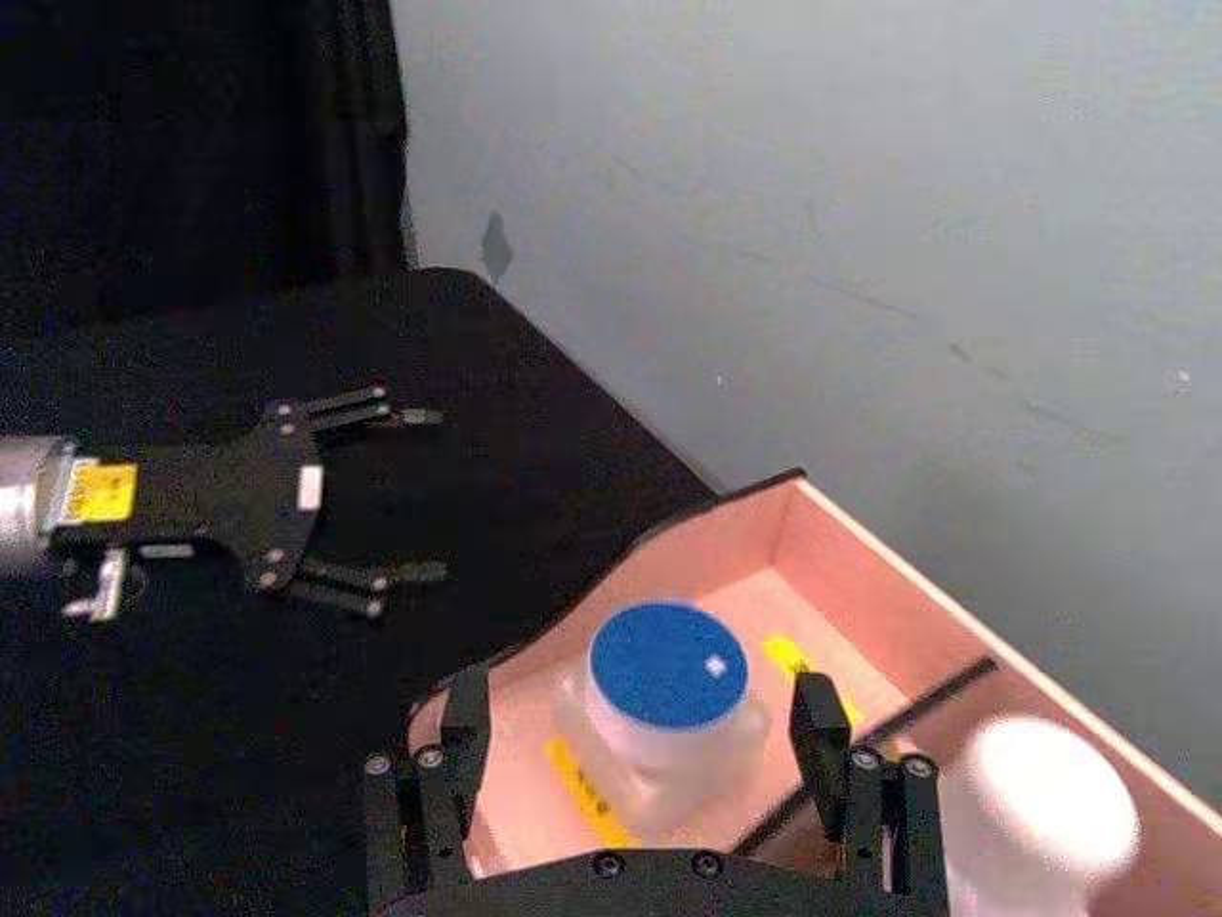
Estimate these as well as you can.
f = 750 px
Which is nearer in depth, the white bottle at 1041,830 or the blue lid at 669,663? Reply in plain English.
The white bottle is closest.
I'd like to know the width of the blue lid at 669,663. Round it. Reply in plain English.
Roughly 0.05 m.
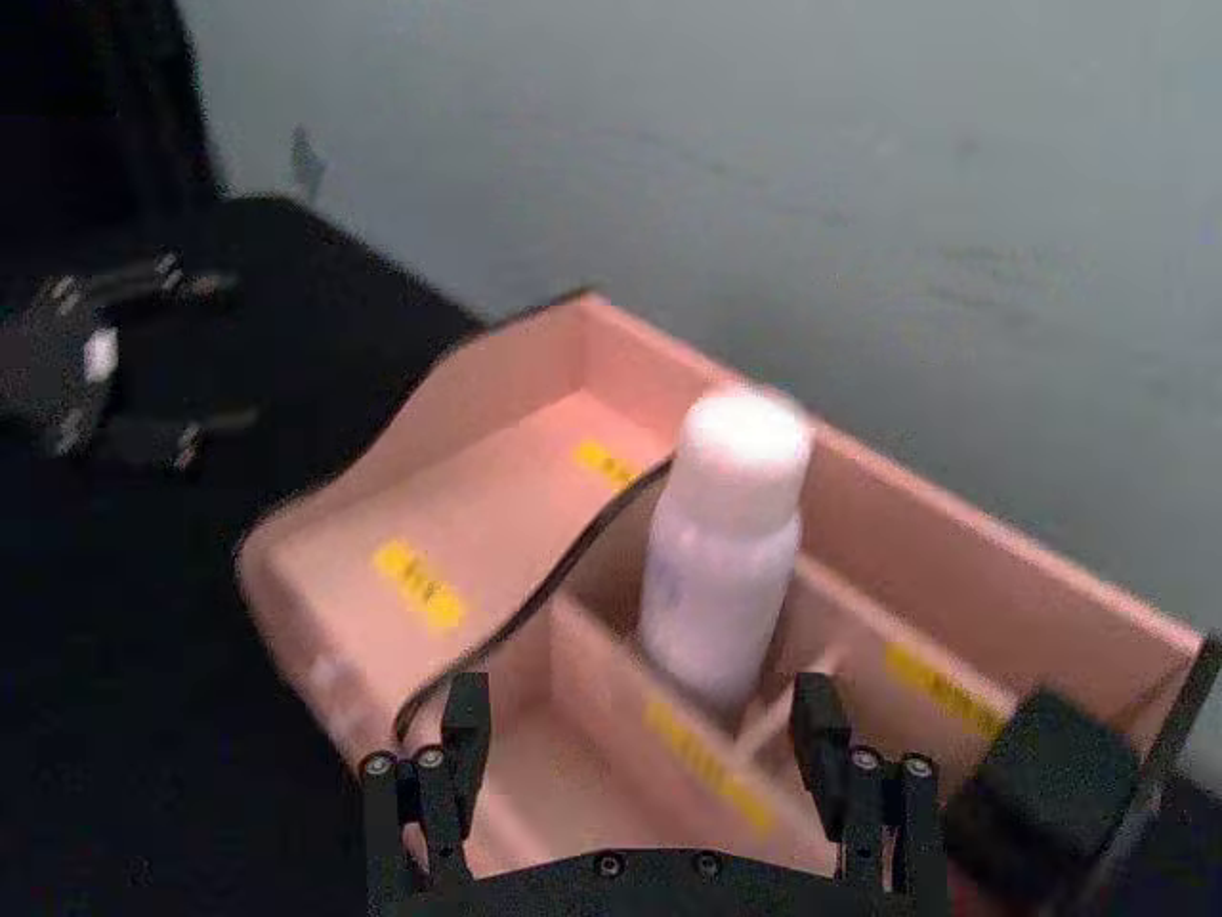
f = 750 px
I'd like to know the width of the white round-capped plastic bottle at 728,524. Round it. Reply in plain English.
Roughly 0.04 m.
